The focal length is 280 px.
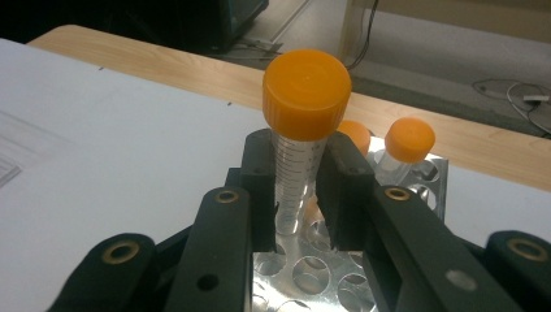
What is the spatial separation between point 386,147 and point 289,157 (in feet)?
0.264

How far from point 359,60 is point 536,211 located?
1.483m

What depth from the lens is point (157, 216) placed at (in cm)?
24.6

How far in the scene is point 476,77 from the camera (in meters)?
1.546

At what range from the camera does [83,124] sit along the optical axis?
0.318m

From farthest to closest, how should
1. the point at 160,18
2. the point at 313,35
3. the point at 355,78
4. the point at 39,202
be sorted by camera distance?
the point at 313,35 > the point at 355,78 > the point at 160,18 > the point at 39,202

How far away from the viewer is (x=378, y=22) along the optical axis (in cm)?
193.2

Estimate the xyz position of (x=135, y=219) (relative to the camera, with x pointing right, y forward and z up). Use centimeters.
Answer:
(-12.1, 24.4, -5.5)

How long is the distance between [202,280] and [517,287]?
6.0 cm

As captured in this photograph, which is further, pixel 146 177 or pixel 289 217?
pixel 146 177

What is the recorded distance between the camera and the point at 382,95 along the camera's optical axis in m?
1.440

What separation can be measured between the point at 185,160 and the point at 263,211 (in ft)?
0.738

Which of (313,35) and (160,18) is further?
(313,35)

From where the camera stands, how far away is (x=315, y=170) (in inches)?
3.58

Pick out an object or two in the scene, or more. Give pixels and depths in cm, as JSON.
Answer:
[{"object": "tube", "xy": [295, 172], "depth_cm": 8.6}]

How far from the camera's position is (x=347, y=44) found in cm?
153.1

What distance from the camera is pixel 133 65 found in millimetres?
425

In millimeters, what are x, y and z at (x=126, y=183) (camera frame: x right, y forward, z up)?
(-141, 268, -27)
